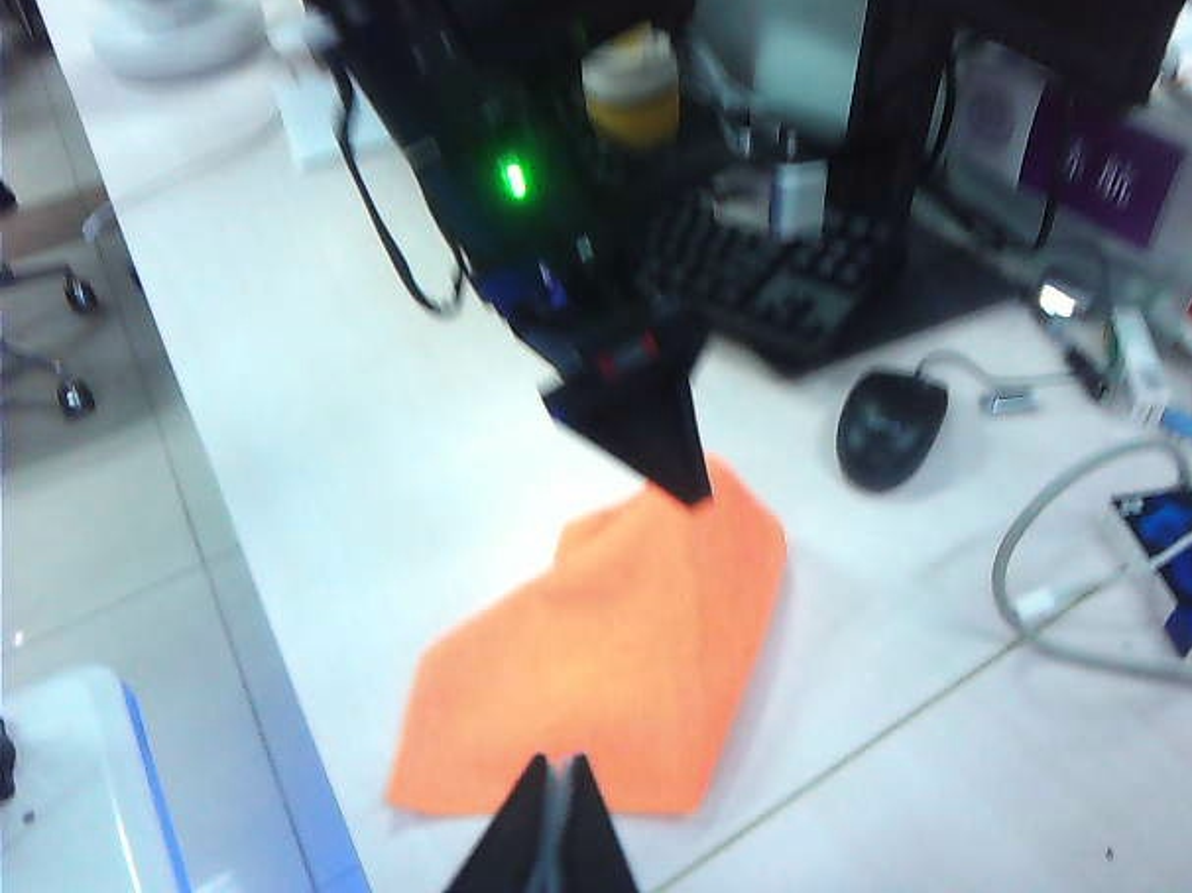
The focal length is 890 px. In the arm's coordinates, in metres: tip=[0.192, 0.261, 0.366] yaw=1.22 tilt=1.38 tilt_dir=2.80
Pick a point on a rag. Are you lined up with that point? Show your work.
Rag: at (612, 659)
Where the gripper would land if lowered vertically: below the image
Error right in the image ≈ -0.028 m
Error up in the image ≈ 0.227 m
Image right, in the arm's axes = (cos(yaw), sin(yaw)) = (cos(1.22), sin(1.22)) = (0.344, 0.939)
Image up, in the arm's axes = (-sin(yaw), cos(yaw)) = (-0.939, 0.344)
Move = error right × image right + error up × image up = -0.028 × (0.344, 0.939) + 0.227 × (-0.939, 0.344) = (-0.223, 0.052) m
New position = tip + move = (0.192, 0.261) + (-0.223, 0.052) = (-0.031, 0.313) m
Length of the move = √((-0.223)² + 0.052²) = 0.229 m
Lined up (within 0.02 m)? 0.229 ≥ 0.02, so no
